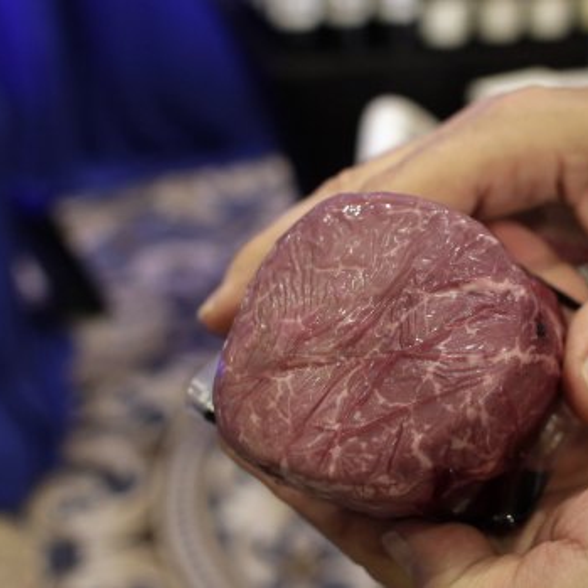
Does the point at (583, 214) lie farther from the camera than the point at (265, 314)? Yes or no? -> yes
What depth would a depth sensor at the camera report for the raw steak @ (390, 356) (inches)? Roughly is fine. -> 13 inches
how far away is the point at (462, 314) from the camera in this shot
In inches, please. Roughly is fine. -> 13 inches
